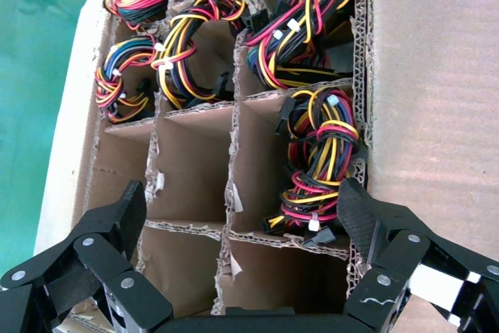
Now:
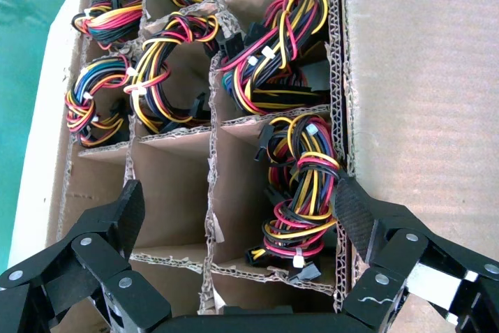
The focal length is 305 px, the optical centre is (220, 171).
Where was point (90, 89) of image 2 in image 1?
[119, 66]
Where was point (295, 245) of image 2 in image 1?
[311, 210]
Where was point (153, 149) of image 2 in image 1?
[177, 125]
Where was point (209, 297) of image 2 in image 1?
[227, 263]
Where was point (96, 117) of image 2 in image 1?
[123, 94]
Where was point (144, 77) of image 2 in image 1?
[171, 52]
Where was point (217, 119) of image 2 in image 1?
[240, 94]
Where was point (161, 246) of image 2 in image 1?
[182, 215]
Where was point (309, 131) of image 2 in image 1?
[330, 102]
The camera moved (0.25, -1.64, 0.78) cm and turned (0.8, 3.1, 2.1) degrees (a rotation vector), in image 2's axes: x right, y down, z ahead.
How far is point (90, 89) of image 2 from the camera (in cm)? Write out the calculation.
Match in image 1: (119, 66)
Lens distortion: small
Without the rotation = (119, 66) rotated by (-0.8, -3.1, -2.1) degrees = (97, 73)
Shift in y = 73 − 89 = -16 px
Pixels from centre = 73 − 171 = -98 px
Depth = (focal length × move down − pixels from centre × move ahead) ÷ shift = (305 × (-1.64) − (-98) × 0.78) ÷ (-16) = (-500.2 − (-76.44)) ÷ (-16) = -423.76 ÷ (-16) = 26.5 cm
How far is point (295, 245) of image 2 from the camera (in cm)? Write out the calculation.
Match in image 1: (311, 210)
Lens distortion: small
Without the rotation = (311, 210) rotated by (-0.8, -3.1, -2.1) degrees = (295, 211)
Shift in y = 211 − 245 = -34 px
Pixels from centre = 211 − 171 = 40 px
Depth = (focal length × move down − pixels from centre × move ahead) ÷ shift = (305 × (-1.64) − 40 × 0.78) ÷ (-34) = (-500.2 − 31.2) ÷ (-34) = -531.4 ÷ (-34) = 15.6 cm
